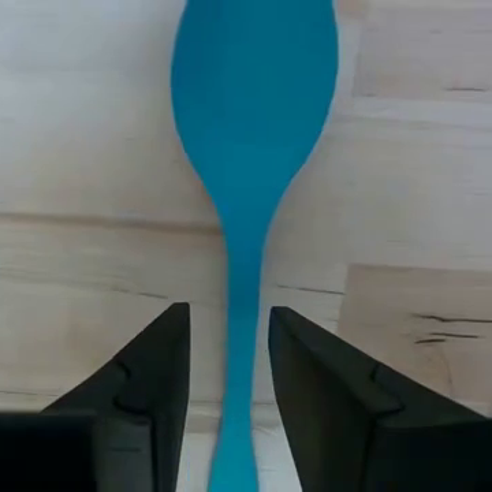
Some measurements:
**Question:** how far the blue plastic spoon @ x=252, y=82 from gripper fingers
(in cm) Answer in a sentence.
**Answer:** The gap between the jaw tips and the blue plastic spoon @ x=252, y=82 is about 5.8 cm.

